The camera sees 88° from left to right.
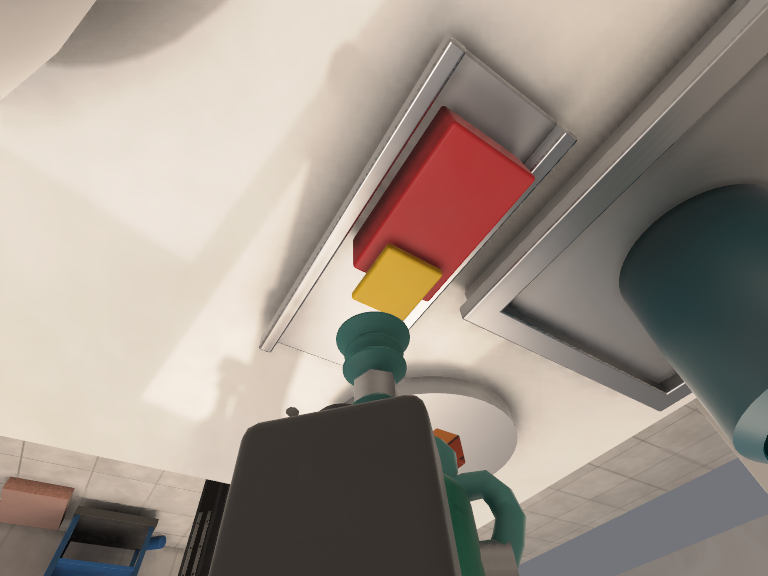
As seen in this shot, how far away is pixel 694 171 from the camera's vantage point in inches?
8.90

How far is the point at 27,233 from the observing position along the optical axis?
240 mm

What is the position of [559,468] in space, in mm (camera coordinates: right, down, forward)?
(204, 209, 461)

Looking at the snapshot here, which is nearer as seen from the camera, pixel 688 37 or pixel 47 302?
pixel 688 37

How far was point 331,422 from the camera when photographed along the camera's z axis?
64mm

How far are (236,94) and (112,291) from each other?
16.4 cm

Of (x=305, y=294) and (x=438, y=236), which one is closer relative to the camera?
(x=438, y=236)

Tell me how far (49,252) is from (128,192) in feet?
0.241

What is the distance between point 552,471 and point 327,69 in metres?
0.476

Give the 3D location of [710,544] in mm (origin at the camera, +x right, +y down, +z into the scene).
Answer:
(2510, 1972, 3056)

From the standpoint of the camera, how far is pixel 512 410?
384 mm

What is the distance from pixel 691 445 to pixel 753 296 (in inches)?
104.69

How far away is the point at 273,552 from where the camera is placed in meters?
0.051

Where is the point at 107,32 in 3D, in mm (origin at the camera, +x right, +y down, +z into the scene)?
(-126, -117, 182)

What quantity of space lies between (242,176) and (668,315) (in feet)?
0.826

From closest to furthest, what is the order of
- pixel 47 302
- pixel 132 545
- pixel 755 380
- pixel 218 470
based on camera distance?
1. pixel 755 380
2. pixel 47 302
3. pixel 218 470
4. pixel 132 545

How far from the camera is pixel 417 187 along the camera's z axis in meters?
0.191

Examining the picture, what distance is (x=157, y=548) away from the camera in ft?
7.896

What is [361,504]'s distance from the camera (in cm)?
5.3

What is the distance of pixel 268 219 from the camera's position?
0.244m

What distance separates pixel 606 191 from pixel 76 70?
27.5 cm

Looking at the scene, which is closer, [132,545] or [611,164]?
[611,164]

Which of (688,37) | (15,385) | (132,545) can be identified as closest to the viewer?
(688,37)
